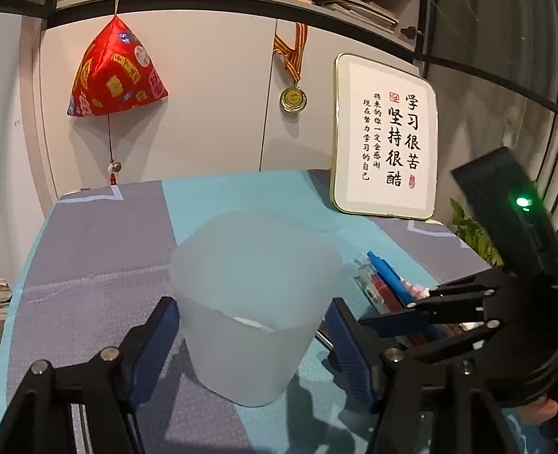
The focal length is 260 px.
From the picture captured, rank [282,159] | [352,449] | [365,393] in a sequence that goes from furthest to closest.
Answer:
[282,159], [352,449], [365,393]

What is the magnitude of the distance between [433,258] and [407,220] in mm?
90

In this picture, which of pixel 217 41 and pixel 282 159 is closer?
pixel 217 41

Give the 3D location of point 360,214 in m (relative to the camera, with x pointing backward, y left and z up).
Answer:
(-0.361, -0.117, 0.018)

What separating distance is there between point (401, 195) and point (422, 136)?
4.31 inches

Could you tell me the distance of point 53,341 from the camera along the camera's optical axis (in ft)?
0.415

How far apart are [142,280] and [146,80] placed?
0.368 metres

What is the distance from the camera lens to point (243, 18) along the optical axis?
426 millimetres

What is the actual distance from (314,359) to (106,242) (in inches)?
9.00

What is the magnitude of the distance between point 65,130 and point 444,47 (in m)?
1.099

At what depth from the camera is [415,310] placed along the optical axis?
15.8cm

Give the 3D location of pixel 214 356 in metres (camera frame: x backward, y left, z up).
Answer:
(-0.109, 0.029, -0.060)

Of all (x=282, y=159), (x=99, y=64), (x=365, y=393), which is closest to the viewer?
(x=365, y=393)

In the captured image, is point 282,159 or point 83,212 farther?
point 282,159

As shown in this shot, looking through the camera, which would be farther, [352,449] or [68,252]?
[68,252]

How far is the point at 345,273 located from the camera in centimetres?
25.3

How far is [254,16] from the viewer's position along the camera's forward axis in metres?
0.433

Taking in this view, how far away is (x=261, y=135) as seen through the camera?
23.86 inches

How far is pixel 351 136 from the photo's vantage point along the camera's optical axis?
0.340 m

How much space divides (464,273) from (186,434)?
13.96 inches

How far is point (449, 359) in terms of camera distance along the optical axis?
0.314 feet

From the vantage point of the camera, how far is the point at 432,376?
0.065 metres

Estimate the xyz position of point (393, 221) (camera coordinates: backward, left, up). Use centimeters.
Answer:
(-36.2, -16.9, 0.9)
